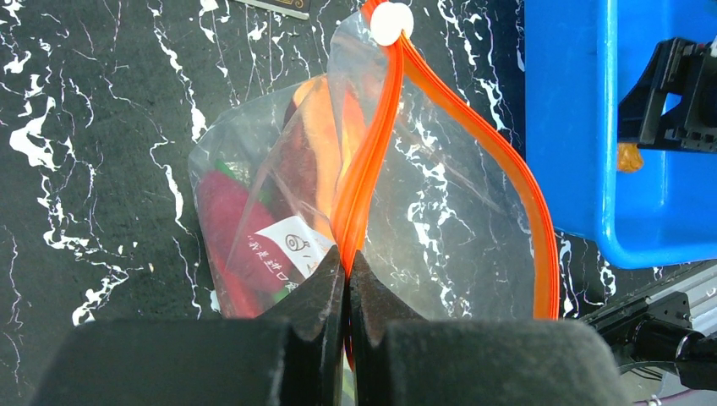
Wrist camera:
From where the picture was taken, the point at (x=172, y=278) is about 32.3cm away.
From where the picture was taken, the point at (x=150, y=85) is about 31.2cm away.
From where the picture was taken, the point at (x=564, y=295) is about 46.5cm away.
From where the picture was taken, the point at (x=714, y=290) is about 56.2cm away.
